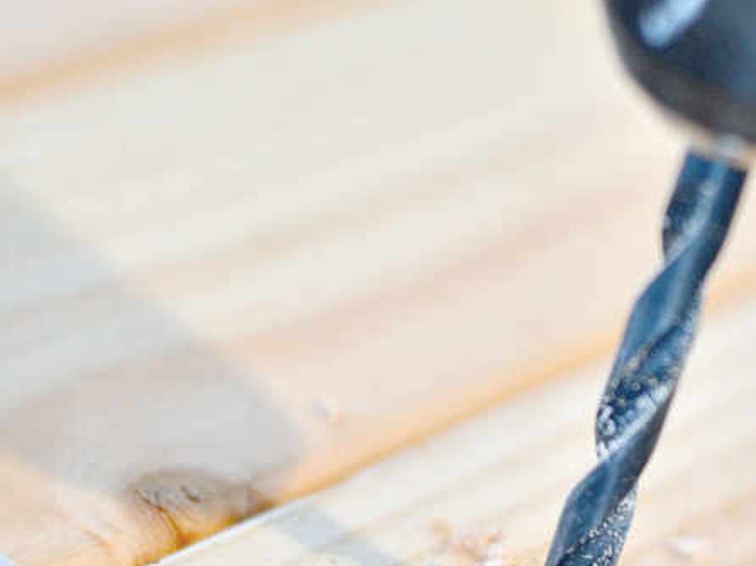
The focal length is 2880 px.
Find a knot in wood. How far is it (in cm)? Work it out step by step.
Location: (187, 505)
Edges: (133, 512), (263, 497)
Size in pixels = √((263 − 133)² + (512 − 497)²) = 131 px
Real size ≈ 1.7 cm
Distance = focal length × real size ÷ size in pixels = 2880 × 1.7 ÷ 131 = 37.4 cm
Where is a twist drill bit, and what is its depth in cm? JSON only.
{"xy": [631, 416], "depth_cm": 32.2}
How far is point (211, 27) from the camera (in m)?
0.497
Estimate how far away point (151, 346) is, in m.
0.406
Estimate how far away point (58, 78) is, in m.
0.468
